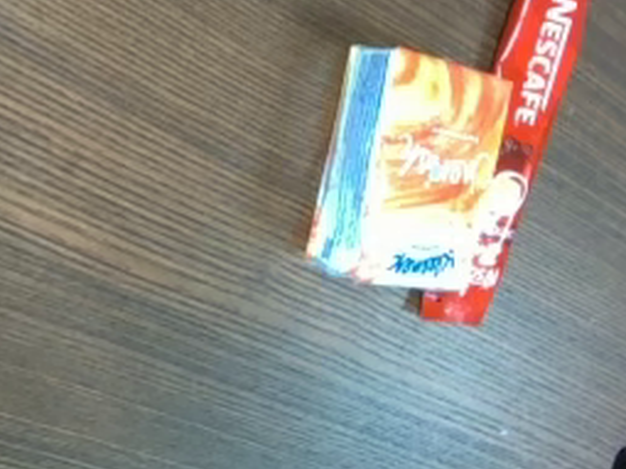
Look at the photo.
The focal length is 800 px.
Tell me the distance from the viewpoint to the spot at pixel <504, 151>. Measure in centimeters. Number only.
29.8
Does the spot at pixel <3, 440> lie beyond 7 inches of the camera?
yes
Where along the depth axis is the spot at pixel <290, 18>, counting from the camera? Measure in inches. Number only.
10.1
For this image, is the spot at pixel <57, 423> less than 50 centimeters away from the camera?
yes
